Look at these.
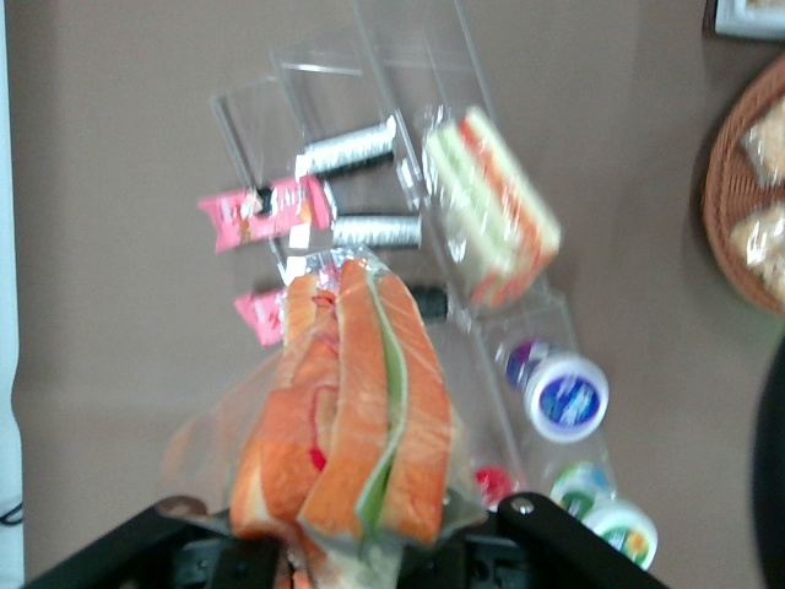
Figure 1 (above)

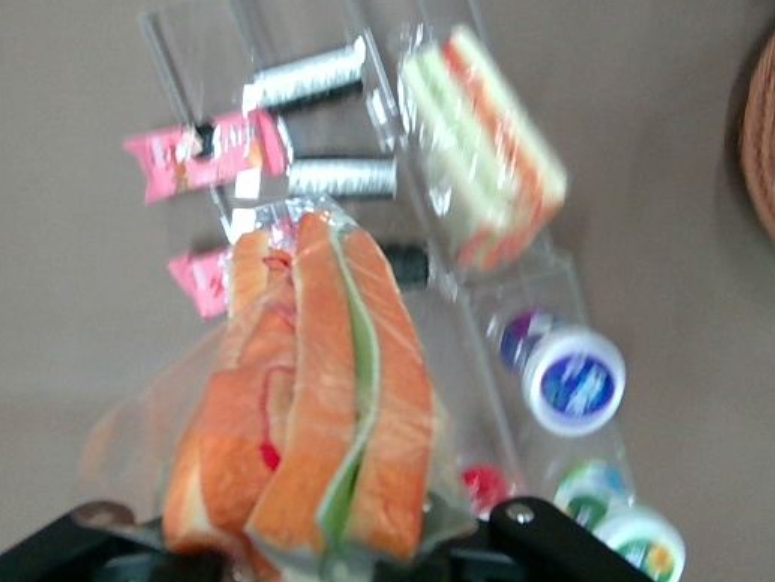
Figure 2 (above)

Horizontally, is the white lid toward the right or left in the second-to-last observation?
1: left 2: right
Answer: 2: right
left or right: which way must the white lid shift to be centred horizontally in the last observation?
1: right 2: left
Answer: 2: left
